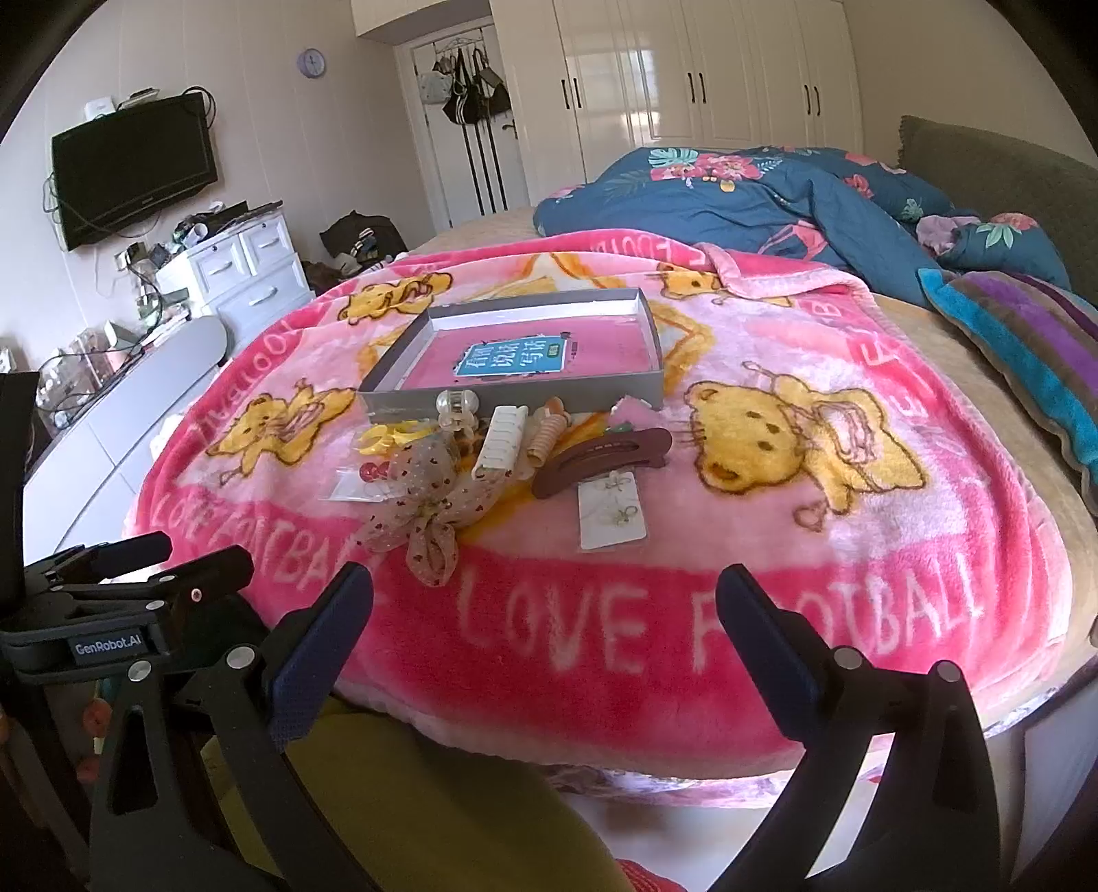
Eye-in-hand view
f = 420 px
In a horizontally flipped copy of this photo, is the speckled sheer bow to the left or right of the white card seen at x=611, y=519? right
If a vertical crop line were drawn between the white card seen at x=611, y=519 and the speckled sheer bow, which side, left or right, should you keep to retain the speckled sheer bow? left
